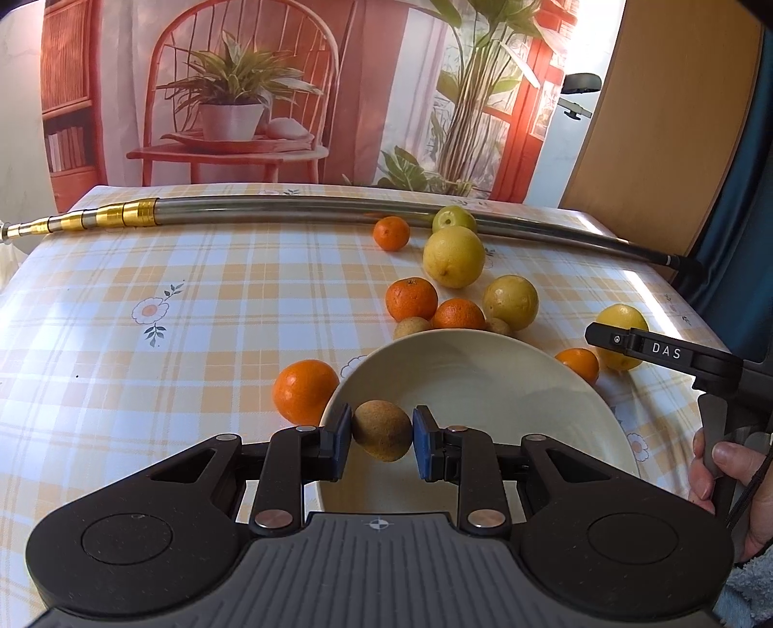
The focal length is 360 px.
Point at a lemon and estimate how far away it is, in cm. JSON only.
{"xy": [454, 253], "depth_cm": 29.2}
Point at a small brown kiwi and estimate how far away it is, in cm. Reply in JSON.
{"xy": [382, 428], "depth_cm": 13.1}
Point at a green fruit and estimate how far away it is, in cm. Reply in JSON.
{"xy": [449, 217], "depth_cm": 35.6}
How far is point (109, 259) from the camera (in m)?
0.27
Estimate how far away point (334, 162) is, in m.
0.73
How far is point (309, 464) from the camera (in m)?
0.10
